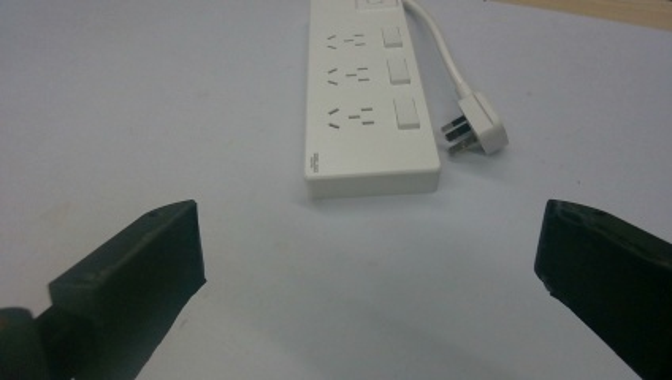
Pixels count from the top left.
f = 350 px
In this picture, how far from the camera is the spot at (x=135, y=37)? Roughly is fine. 36 cm
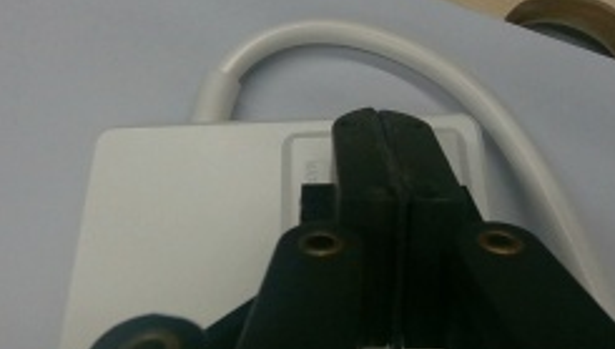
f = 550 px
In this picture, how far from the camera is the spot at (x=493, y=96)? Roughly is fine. 13 cm
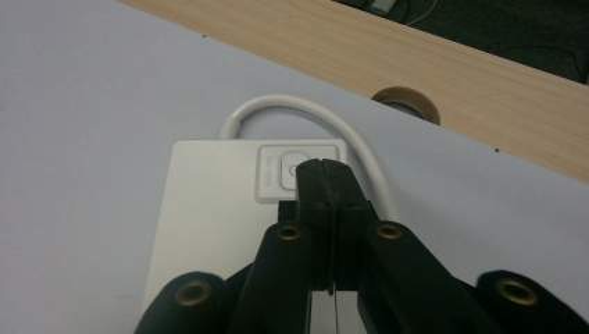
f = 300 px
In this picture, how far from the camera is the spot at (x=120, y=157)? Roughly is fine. 17 cm
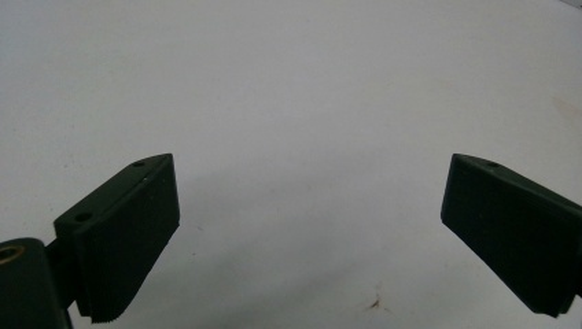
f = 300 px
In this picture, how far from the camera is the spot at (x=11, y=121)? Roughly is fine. 14 cm
